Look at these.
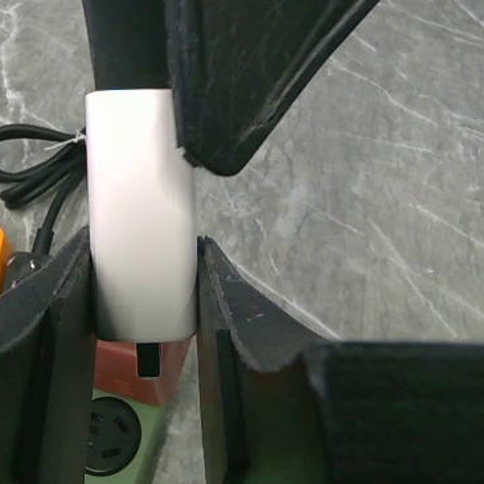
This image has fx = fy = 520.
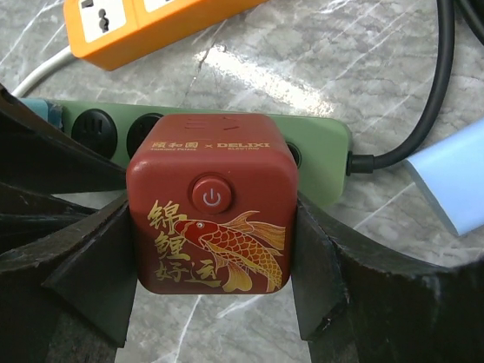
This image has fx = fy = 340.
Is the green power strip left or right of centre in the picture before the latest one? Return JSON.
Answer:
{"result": "left"}
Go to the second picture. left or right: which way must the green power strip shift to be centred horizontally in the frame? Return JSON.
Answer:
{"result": "left"}
